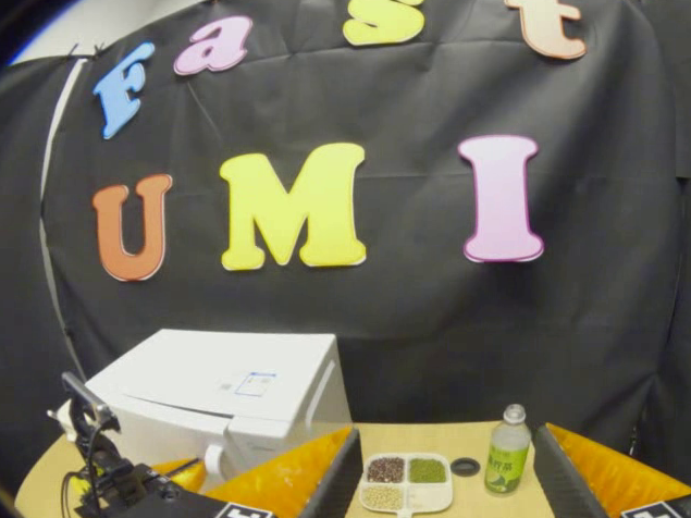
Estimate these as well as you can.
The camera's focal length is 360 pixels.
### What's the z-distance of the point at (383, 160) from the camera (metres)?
I'd say 0.724 meters.

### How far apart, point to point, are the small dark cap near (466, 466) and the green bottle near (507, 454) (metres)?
About 0.173 meters apart.

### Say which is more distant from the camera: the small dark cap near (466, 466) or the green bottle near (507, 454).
The small dark cap is farther.

